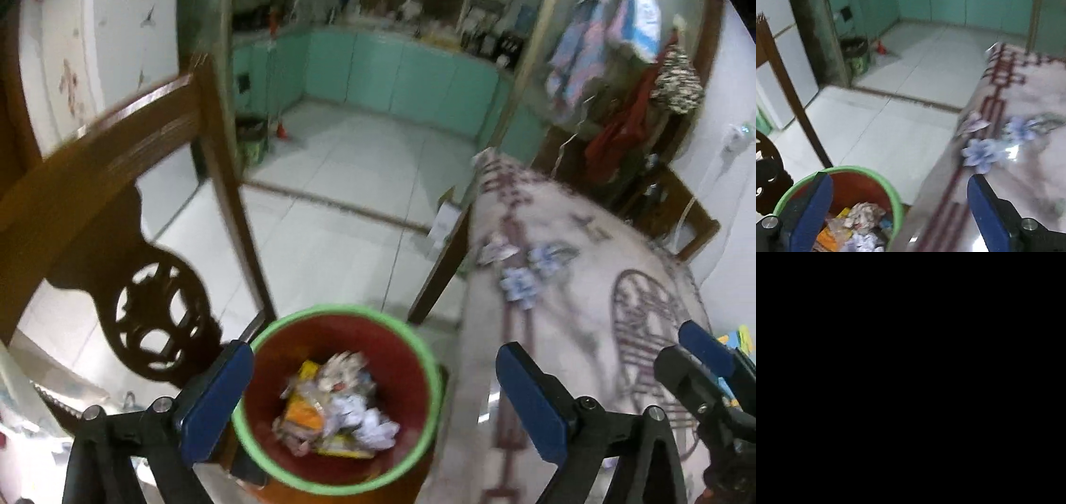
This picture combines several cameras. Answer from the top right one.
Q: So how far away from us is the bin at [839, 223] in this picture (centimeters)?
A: 47.0
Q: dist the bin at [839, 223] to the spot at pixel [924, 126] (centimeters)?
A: 99.3
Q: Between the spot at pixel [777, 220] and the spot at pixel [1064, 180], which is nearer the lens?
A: spot at pixel [777, 220]
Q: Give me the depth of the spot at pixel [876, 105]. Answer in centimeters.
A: 157.9
